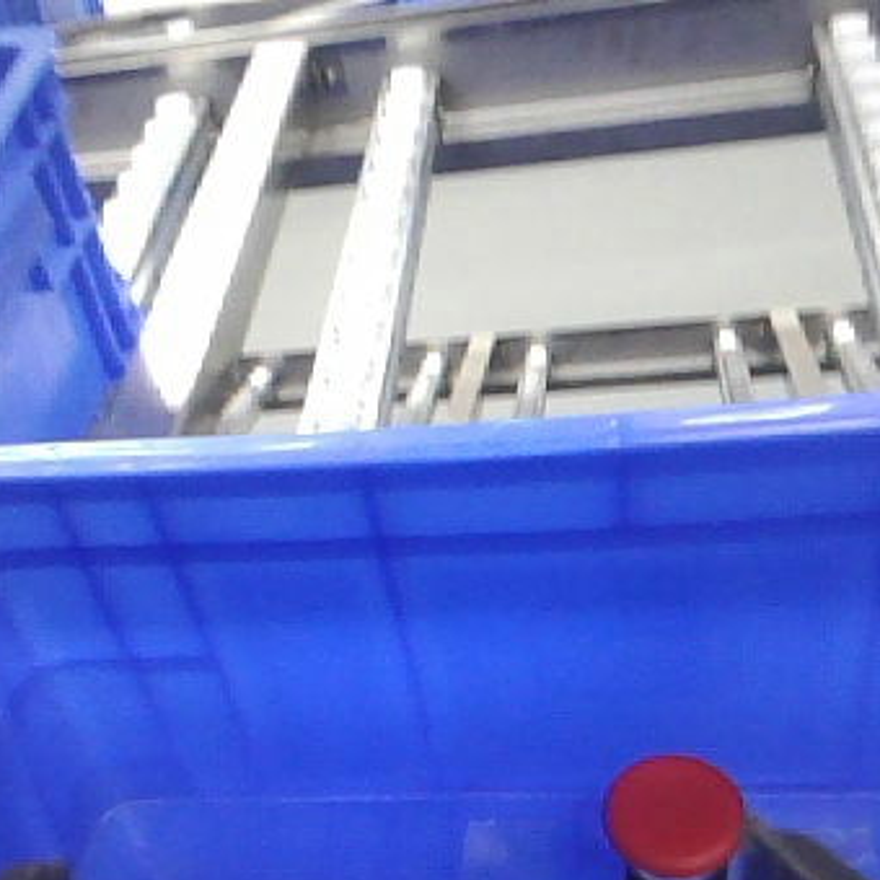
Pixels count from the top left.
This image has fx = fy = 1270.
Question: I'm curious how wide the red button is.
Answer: 3.6 centimeters

